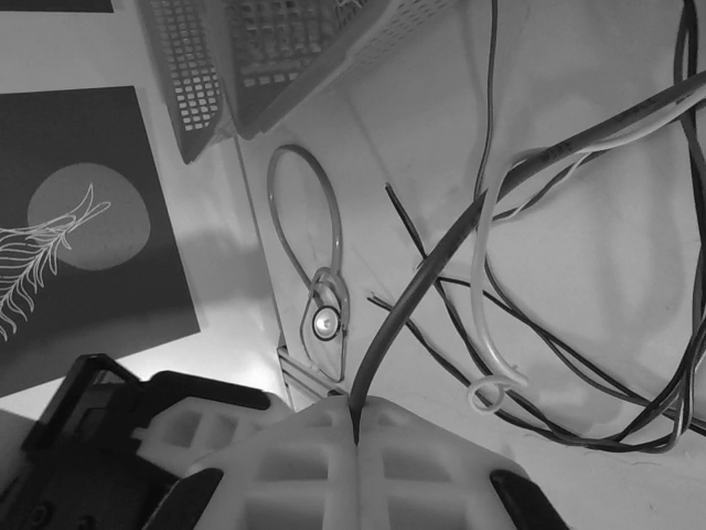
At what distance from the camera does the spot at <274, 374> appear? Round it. ~83 cm
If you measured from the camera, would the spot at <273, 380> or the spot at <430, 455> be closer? the spot at <430, 455>
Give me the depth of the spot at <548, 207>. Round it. ~26 cm
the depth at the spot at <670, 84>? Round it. ~19 cm
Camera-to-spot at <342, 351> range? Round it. ~57 cm
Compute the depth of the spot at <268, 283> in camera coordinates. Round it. ~81 cm
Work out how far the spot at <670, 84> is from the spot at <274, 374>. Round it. ~76 cm
